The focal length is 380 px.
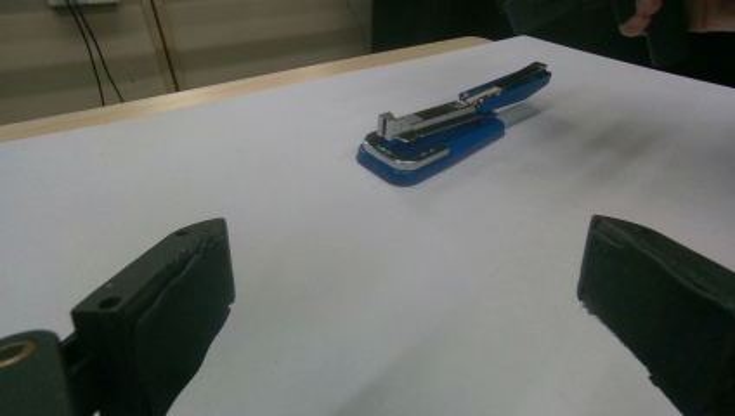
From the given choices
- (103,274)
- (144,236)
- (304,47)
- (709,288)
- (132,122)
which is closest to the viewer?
(709,288)

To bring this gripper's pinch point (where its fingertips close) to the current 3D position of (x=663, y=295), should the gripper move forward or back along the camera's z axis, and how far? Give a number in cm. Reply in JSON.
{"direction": "back", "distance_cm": 4.4}

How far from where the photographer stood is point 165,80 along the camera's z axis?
1.31 m

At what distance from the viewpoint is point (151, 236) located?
0.22 metres

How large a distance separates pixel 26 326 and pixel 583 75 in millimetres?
559

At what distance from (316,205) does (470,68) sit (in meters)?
0.32

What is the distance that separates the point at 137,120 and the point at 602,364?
1.235ft

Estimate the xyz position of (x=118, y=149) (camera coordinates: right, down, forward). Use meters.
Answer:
(-0.193, -0.045, 0.290)

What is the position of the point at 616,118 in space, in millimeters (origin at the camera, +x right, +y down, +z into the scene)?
(244, -88, 368)

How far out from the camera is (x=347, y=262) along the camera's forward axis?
208mm

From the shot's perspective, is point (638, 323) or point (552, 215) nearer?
point (638, 323)

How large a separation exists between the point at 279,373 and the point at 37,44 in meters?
1.36

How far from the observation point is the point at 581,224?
0.24m

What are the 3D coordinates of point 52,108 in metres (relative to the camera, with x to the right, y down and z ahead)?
(-0.952, -0.303, 1.127)

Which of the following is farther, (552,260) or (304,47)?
(304,47)

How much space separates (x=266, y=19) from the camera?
1428mm

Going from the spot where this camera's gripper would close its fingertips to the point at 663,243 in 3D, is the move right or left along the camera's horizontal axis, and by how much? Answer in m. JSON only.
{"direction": "right", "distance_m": 0.050}

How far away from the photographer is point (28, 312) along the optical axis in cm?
17.6

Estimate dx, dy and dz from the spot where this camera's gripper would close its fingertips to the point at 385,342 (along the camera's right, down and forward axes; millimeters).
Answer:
(-2, 53, 57)

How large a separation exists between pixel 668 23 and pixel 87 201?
1.330 feet

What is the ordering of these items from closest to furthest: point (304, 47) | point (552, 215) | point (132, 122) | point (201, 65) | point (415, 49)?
1. point (552, 215)
2. point (132, 122)
3. point (415, 49)
4. point (201, 65)
5. point (304, 47)

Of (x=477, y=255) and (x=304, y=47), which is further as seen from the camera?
(x=304, y=47)

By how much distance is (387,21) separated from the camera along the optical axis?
54.82 inches

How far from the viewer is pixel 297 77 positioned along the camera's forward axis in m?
0.49

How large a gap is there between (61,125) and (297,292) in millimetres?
338

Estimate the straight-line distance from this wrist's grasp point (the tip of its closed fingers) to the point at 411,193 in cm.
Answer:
14.8

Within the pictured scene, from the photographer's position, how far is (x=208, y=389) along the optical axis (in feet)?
0.50
